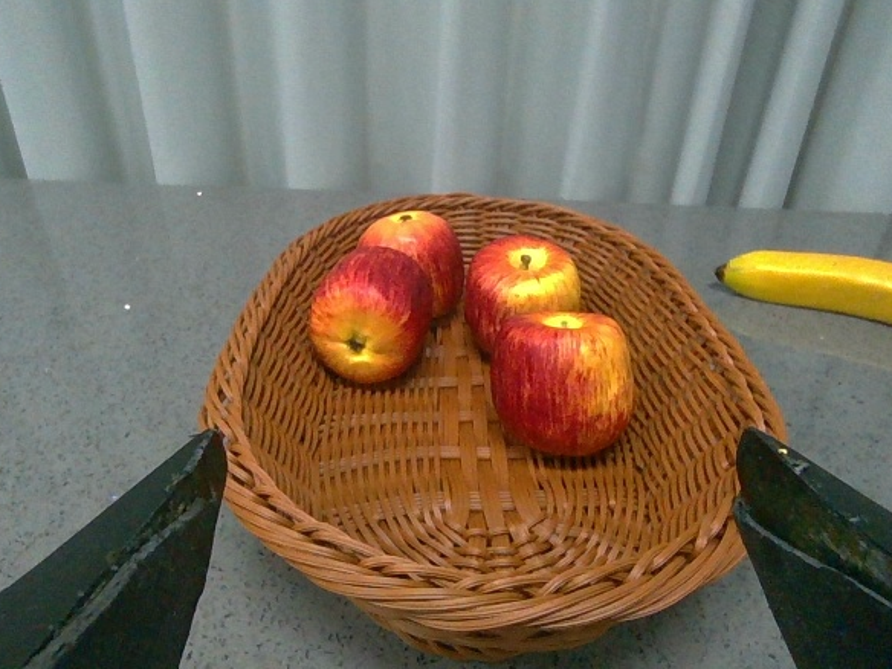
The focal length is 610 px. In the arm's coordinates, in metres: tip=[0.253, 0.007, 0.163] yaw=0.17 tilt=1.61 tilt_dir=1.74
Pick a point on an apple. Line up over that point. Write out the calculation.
Apple: at (561, 374)
Going straight down, the gripper lands: below the picture
Error right in the picture ≈ 0.055 m
Error up in the picture ≈ 0.138 m
Picture right, in the arm's axes = (cos(yaw), sin(yaw)) = (cos(0.17), sin(0.17)) = (0.986, 0.169)
Picture up, in the arm's axes = (-sin(yaw), cos(yaw)) = (-0.169, 0.986)
Move = error right * picture right + error up * picture up = 0.055 * (0.986, 0.169) + 0.138 * (-0.169, 0.986) = (0.031, 0.145) m
Goal = tip + move = (0.253, 0.007) + (0.031, 0.145) = (0.284, 0.152) m
Distance to move = sqrt(0.031^2 + 0.145^2) = 0.148 m
Already lined up (within 0.02 m)? 0.148 >= 0.02, so no
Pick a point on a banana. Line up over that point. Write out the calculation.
Banana: at (836, 283)
Going straight down, the gripper lands: below the picture
Error right in the picture ≈ 0.298 m
Error up in the picture ≈ 0.315 m
Picture right, in the arm's axes = (cos(yaw), sin(yaw)) = (cos(0.17), sin(0.17)) = (0.986, 0.169)
Picture up, in the arm's axes = (-sin(yaw), cos(yaw)) = (-0.169, 0.986)
Move = error right * picture right + error up * picture up = 0.298 * (0.986, 0.169) + 0.315 * (-0.169, 0.986) = (0.241, 0.361) m
Goal = tip + move = (0.253, 0.007) + (0.241, 0.361) = (0.494, 0.368) m
Distance to move = sqrt(0.241^2 + 0.361^2) = 0.434 m
Already lined up (within 0.02 m)? 0.434 >= 0.02, so no
